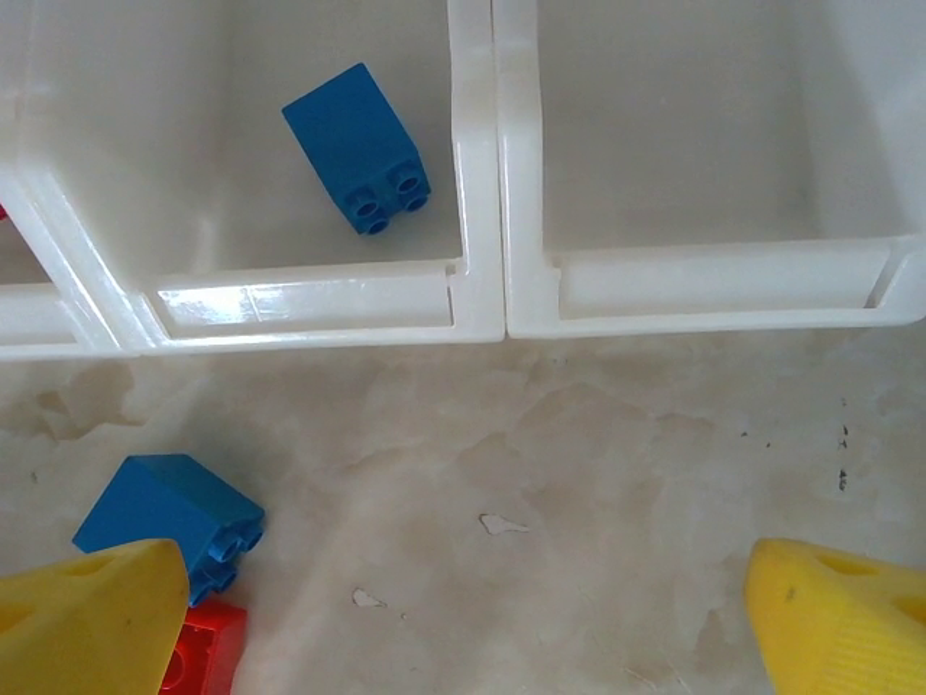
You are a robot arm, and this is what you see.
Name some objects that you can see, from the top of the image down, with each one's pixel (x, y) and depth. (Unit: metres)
1. blue toy brick: [349, 132]; 0.184 m
2. white plastic bin: [669, 165]; 0.205 m
3. white plastic bin: [151, 165]; 0.181 m
4. blue toy brick: [174, 497]; 0.174 m
5. red toy brick: [210, 647]; 0.175 m

